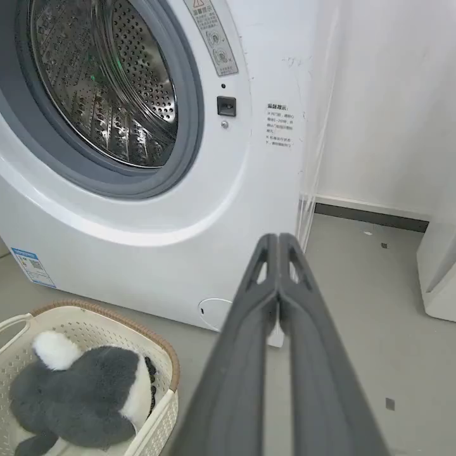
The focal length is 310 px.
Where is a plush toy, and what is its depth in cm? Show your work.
Position in the image: (83, 391)
Opposite edges: (9, 393), (154, 393)
Apparent span = 154 − 9 = 145 px
Real span ≈ 21.6 cm
Depth = focal length × real span / apparent span = 310 × 21.6 / 145 = 46.2 cm
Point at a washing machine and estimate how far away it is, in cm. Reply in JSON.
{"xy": [123, 114], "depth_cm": 63.1}
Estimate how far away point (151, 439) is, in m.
0.387
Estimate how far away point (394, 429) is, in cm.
53.3
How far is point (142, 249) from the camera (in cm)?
53.4
